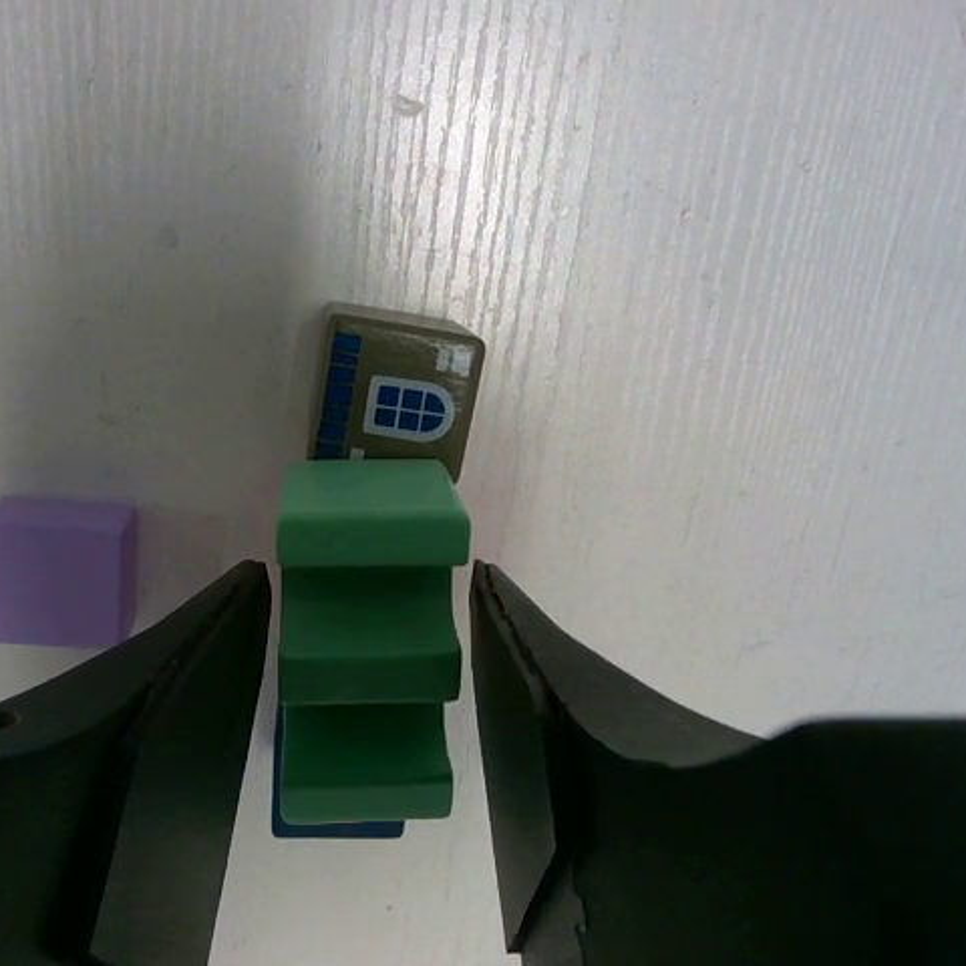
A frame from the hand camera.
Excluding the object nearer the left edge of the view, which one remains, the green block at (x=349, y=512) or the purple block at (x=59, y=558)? The green block.
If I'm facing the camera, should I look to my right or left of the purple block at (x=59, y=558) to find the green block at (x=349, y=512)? Left.
